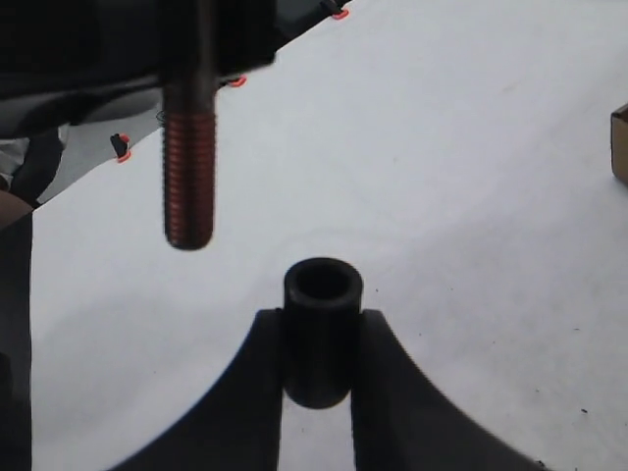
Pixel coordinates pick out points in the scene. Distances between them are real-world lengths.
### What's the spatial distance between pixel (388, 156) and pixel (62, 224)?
0.385 meters

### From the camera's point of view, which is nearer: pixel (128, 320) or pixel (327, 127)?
Pixel (128, 320)

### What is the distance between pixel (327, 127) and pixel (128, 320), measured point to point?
0.249 meters

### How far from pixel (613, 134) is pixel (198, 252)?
0.317 meters

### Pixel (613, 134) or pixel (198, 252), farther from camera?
Pixel (198, 252)

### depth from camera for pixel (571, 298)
0.263 meters

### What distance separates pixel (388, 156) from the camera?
0.401 meters

